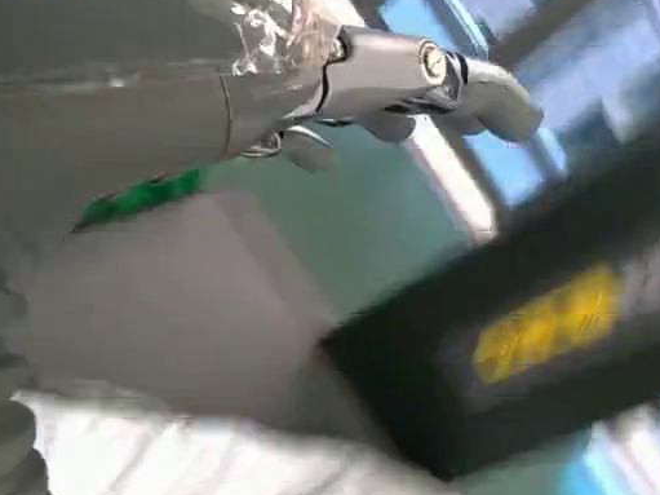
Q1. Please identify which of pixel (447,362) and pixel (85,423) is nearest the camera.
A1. Going with pixel (85,423).

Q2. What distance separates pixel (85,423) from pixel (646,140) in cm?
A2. Roughly 32.0 cm.

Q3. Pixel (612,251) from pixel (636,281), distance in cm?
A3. That's roughly 2.1 cm.

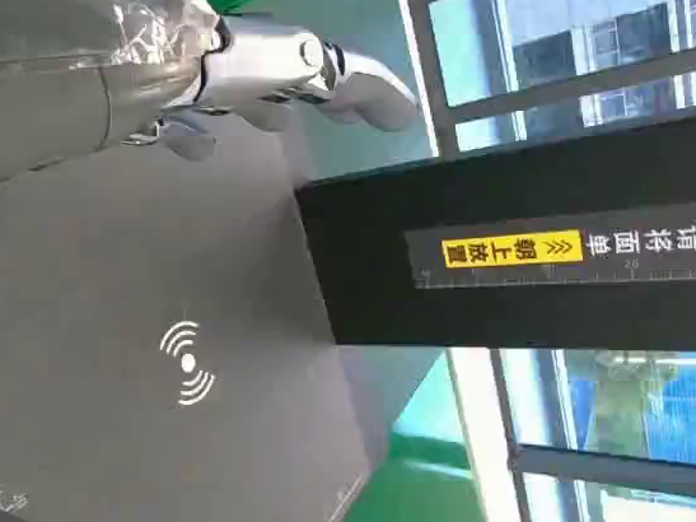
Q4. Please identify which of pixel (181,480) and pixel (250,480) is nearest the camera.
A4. Going with pixel (181,480).

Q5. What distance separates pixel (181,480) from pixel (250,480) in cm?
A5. Roughly 7.2 cm.

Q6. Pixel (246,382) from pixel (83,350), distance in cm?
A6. That's roughly 14.5 cm.

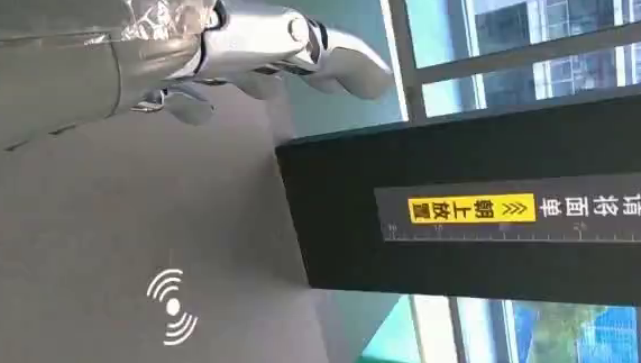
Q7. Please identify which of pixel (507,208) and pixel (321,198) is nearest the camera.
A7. Going with pixel (507,208).

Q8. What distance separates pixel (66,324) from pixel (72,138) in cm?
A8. Roughly 11.1 cm.

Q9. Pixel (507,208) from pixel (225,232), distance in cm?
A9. That's roughly 22.2 cm.

